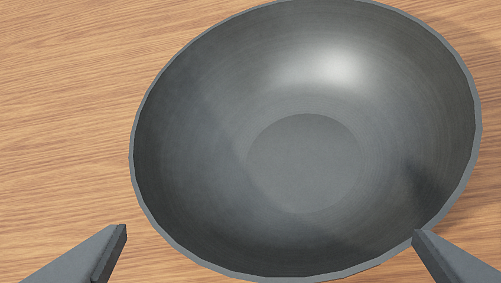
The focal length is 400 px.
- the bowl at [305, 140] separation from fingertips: 17 cm
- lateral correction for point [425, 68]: right
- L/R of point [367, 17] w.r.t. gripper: right
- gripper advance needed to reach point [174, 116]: 17 cm
